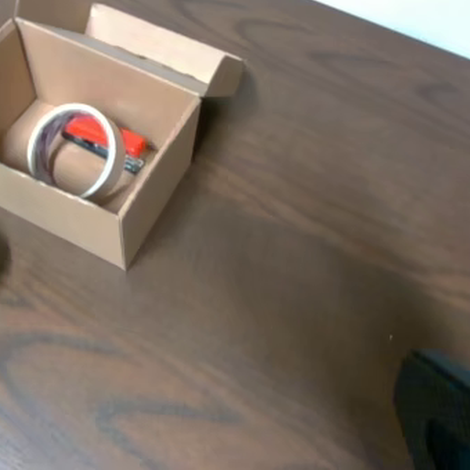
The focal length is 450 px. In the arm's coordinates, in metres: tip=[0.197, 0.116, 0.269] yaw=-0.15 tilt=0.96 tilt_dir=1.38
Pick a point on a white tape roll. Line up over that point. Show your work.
White tape roll: at (60, 116)
Going straight down, the gripper lands at: (158, 451)
Offset right in the picture ≈ -0.101 m
Offset up in the picture ≈ 0.272 m
Picture right, in the arm's axes = (cos(yaw), sin(yaw)) = (cos(-0.15), sin(-0.15)) = (0.989, -0.149)
Picture up, in the arm's axes = (-sin(yaw), cos(yaw)) = (0.149, 0.989)
Move = offset right × picture right + offset up × picture up = -0.101 × (0.989, -0.149) + 0.272 × (0.149, 0.989) = (-0.059, 0.284) m
Target = tip + move = (0.197, 0.116) + (-0.059, 0.284) = (0.138, 0.400) m
Length of the move = √((-0.059)² + 0.284²) = 0.290 m
Already lined up (within 0.02 m)? 0.290 ≥ 0.02, so no
